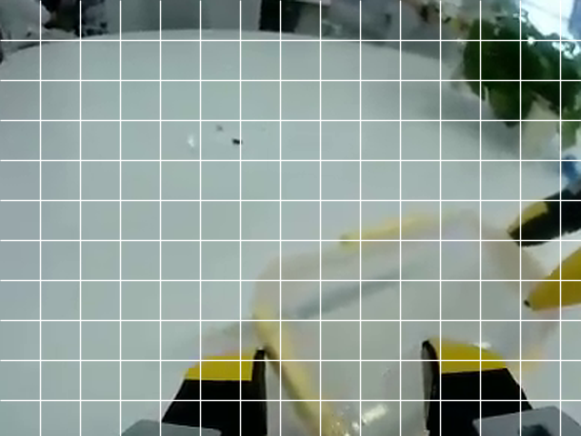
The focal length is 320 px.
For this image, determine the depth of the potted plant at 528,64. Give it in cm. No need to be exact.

around 41 centimetres

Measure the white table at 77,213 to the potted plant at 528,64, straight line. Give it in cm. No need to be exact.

around 68 centimetres

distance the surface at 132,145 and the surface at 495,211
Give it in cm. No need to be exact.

around 43 centimetres

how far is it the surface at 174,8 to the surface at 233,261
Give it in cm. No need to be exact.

around 79 centimetres

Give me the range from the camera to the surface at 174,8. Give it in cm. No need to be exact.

around 69 centimetres

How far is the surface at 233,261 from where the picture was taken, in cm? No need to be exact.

around 23 centimetres

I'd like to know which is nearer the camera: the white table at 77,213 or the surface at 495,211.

the white table at 77,213

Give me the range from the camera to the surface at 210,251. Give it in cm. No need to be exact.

around 23 centimetres

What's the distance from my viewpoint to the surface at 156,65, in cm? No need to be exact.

around 49 centimetres

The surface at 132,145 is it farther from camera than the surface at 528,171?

no

